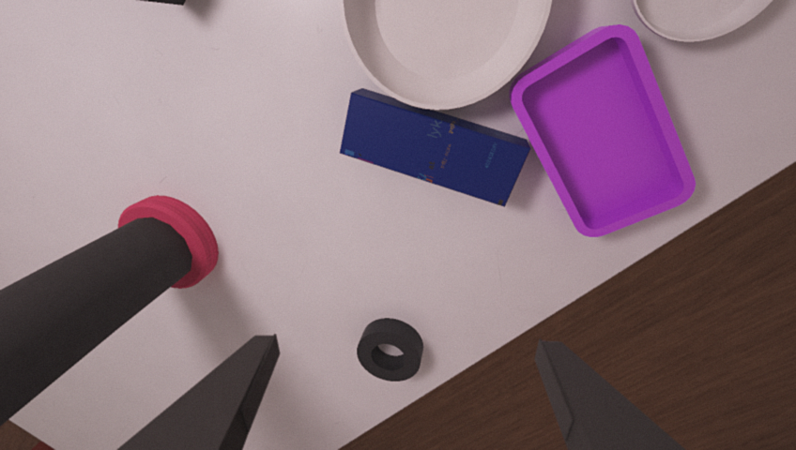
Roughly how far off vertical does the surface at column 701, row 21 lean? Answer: Approximately 90°
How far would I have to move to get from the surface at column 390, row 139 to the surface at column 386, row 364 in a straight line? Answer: Approximately 22 cm
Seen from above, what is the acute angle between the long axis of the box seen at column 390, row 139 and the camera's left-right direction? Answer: Approximately 15°
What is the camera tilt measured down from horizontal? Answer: Approximately 62°
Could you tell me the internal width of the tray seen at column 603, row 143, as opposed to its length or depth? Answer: Approximately 6 cm
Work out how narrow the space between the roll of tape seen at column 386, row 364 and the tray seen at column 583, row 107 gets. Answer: Approximately 17 cm
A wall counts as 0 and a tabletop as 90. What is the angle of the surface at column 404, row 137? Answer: Approximately 90°
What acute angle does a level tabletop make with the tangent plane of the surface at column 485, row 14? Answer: Approximately 0°
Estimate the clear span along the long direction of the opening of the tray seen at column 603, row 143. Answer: Approximately 11 cm
